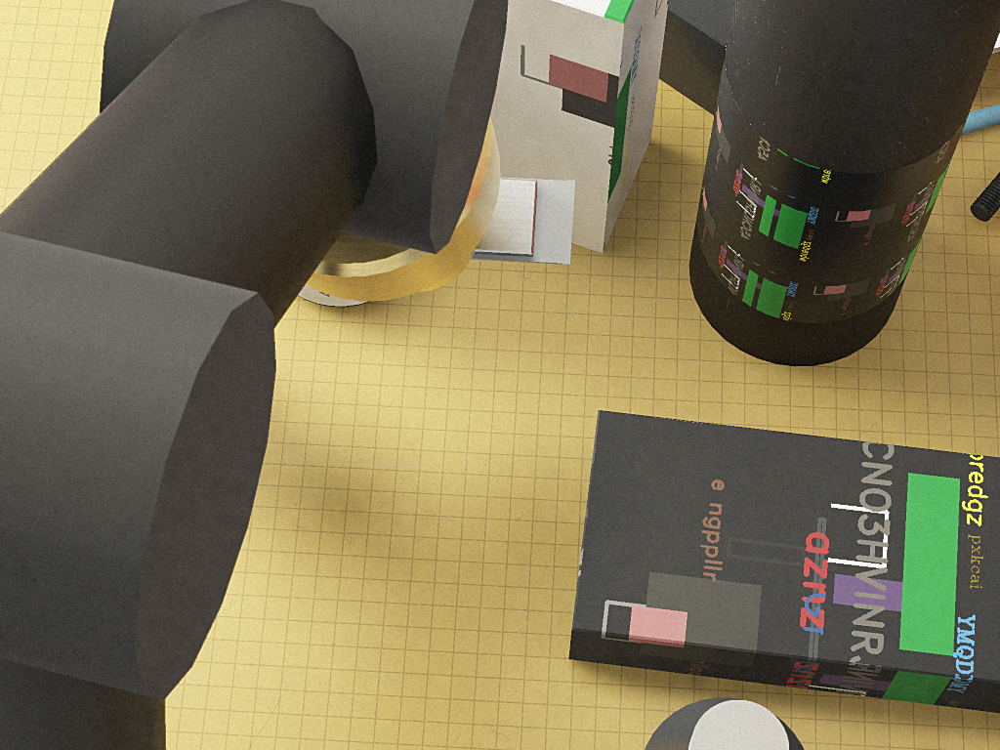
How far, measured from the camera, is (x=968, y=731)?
0.78 meters

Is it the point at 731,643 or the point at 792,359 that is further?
the point at 792,359

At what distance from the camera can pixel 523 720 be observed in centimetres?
78.3

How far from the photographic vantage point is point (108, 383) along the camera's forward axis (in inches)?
12.44

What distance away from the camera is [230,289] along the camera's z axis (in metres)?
0.34

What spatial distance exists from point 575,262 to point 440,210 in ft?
1.33

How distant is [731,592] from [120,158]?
1.422 feet

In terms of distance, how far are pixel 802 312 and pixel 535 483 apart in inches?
4.94

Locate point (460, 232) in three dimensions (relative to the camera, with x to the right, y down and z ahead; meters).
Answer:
(-0.011, -0.038, 0.552)

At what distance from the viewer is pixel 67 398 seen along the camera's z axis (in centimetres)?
31.5

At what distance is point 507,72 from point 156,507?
0.48 meters

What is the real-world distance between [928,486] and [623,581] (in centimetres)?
12.2

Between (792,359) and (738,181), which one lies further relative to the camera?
(792,359)

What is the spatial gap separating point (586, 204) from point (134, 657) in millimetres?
535

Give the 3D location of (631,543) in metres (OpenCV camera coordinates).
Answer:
(0.049, 0.063, 0.773)

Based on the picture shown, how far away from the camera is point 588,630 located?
2.491 feet

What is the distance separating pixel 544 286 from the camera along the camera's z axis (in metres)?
0.86

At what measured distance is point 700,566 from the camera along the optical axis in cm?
76.9

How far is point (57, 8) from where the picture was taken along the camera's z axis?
3.018ft

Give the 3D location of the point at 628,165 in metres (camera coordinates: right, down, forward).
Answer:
(0.053, -0.086, 0.850)

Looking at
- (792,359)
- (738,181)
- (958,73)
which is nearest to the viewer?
(958,73)

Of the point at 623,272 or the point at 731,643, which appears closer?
the point at 731,643

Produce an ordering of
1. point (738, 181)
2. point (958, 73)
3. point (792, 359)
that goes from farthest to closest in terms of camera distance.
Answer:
1. point (792, 359)
2. point (738, 181)
3. point (958, 73)
